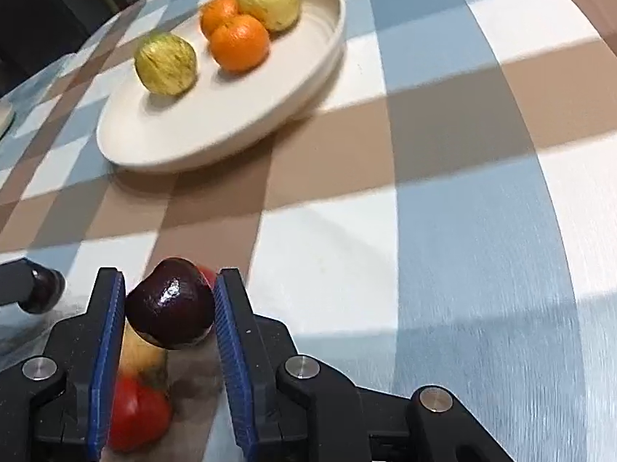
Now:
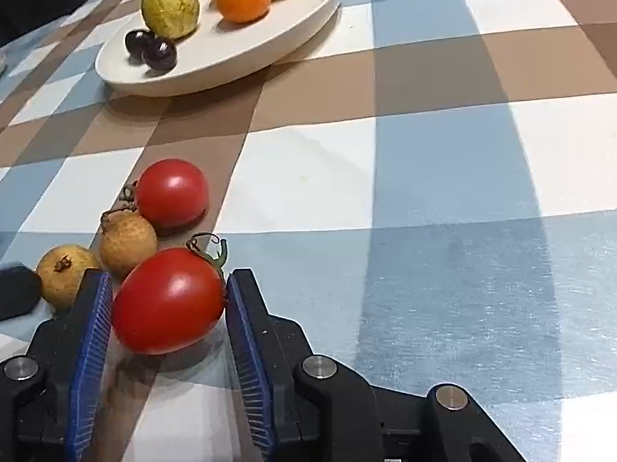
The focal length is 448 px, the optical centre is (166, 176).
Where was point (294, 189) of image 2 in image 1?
[315, 282]
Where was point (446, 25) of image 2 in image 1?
[459, 54]
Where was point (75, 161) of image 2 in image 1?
[89, 247]
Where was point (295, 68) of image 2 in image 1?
[305, 126]
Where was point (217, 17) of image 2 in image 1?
[215, 66]
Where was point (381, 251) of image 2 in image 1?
[408, 354]
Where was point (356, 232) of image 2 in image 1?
[382, 335]
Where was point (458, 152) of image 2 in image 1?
[486, 225]
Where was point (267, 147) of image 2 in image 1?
[285, 232]
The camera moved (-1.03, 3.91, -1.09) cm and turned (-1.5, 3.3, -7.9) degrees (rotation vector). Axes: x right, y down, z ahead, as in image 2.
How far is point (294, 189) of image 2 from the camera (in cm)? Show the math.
In image 1: (315, 282)
Lens distortion: too large to triangulate
Depth by eye ≈ 18.1 cm
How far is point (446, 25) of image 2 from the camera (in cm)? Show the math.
In image 1: (459, 54)
Lens distortion: too large to triangulate
Depth by eye ≈ 21.1 cm
